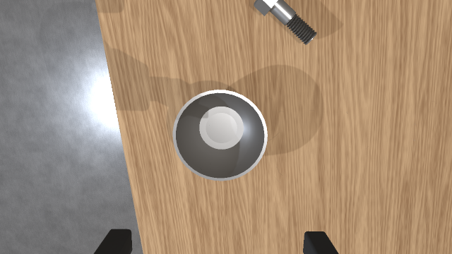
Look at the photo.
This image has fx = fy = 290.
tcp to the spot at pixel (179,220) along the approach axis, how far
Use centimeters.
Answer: 20.3 cm
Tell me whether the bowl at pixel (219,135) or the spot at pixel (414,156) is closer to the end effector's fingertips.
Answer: the bowl
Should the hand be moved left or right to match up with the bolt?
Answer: right
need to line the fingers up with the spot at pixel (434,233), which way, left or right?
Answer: right
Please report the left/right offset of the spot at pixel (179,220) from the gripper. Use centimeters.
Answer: 5.0 cm to the left
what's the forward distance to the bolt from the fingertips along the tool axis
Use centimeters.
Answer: 16.6 cm
